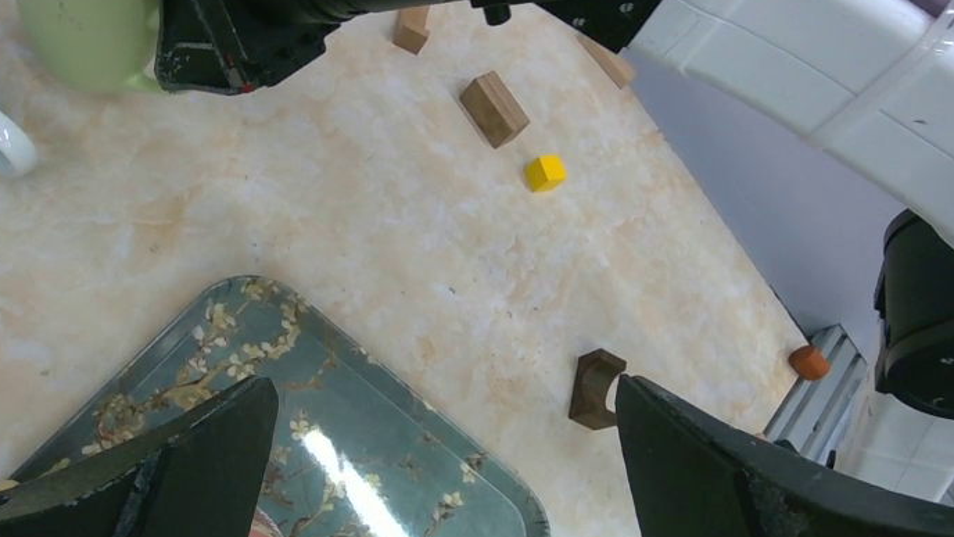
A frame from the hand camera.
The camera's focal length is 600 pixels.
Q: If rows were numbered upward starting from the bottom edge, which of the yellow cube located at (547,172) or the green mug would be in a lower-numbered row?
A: The yellow cube
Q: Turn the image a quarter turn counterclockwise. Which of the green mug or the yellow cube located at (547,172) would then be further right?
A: The yellow cube
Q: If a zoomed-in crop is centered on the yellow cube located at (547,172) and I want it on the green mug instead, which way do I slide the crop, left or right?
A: Left
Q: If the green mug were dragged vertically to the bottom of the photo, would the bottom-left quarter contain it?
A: Yes
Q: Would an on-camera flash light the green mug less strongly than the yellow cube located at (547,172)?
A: No
